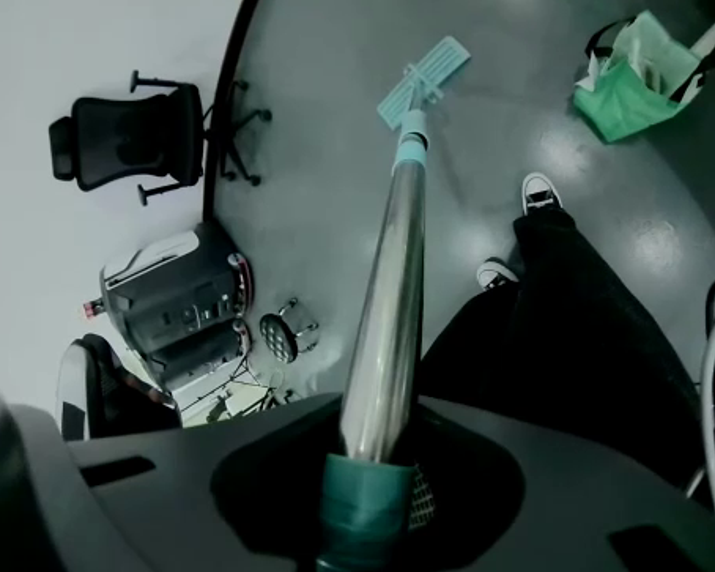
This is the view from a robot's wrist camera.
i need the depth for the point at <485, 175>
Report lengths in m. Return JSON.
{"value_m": 0.619}

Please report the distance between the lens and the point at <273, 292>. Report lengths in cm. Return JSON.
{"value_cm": 170.9}

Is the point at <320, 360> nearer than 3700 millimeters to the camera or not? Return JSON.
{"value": true}

